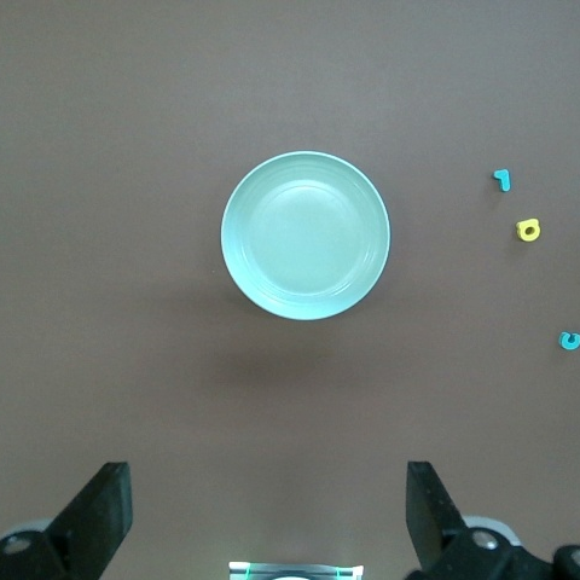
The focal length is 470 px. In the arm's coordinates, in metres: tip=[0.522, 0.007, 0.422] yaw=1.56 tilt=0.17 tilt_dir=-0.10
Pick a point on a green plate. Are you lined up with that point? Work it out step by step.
Green plate: pixel (305, 226)
Going straight down, the gripper lands at: (296, 258)
Error right in the picture: about 0.011 m
Error up in the picture: about 0.039 m
Picture right, in the arm's axes = (cos(yaw), sin(yaw)) = (cos(1.56), sin(1.56)) = (0.011, 1.000)
Picture up, in the arm's axes = (-sin(yaw), cos(yaw)) = (-1.000, 0.011)
Move = error right * picture right + error up * picture up = 0.011 * (0.011, 1.000) + 0.039 * (-1.000, 0.011) = (-0.039, 0.011) m
Goal = tip + move = (0.522, 0.007) + (-0.039, 0.011) = (0.483, 0.018) m
Length of the move = sqrt((-0.039)^2 + 0.011^2) = 0.041 m
Lined up (within 0.02 m)? 0.041 >= 0.02, so no
